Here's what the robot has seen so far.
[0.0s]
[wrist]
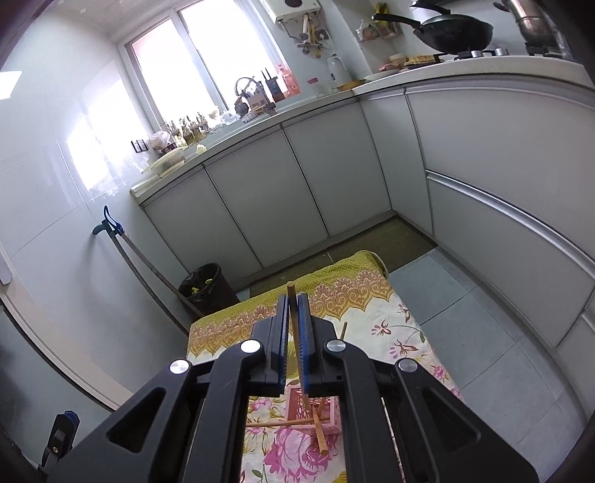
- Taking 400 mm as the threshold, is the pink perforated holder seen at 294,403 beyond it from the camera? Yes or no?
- no
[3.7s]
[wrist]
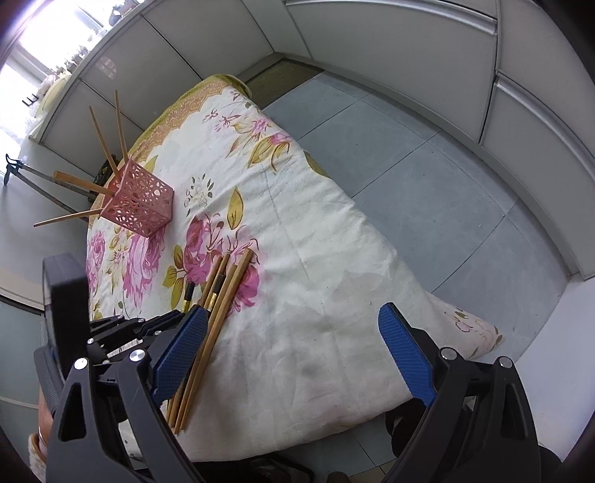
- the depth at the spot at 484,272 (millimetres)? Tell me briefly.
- About 367 mm from the camera.
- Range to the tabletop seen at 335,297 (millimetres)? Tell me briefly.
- The camera is 175 mm from the tabletop seen at 335,297.
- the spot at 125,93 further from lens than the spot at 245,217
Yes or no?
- yes
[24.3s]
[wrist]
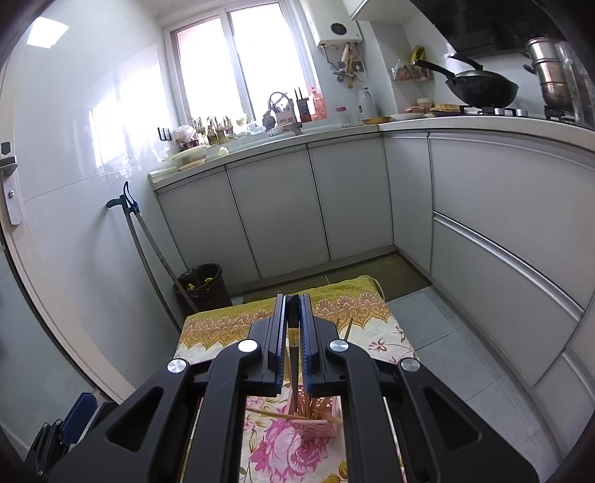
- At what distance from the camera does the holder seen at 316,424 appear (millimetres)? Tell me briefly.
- 268 mm, roughly.
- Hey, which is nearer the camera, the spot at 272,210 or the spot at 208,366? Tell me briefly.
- I'd say the spot at 208,366.
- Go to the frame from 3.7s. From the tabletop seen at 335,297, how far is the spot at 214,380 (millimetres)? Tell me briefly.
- Somewhere around 151 mm.
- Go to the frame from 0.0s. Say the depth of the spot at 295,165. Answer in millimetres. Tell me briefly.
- Around 1033 mm.
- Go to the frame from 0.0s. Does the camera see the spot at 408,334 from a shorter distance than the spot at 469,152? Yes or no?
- yes
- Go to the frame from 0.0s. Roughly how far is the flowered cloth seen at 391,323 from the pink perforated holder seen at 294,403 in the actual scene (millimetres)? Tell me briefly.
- That's roughly 262 mm.
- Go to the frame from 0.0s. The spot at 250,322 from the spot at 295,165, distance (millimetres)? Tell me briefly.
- They're about 741 mm apart.
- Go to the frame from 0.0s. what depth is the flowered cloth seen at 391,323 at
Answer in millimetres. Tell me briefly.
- I'd estimate 438 mm.
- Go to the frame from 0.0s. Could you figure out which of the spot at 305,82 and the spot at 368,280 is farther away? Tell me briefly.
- The spot at 305,82, it's more distant.
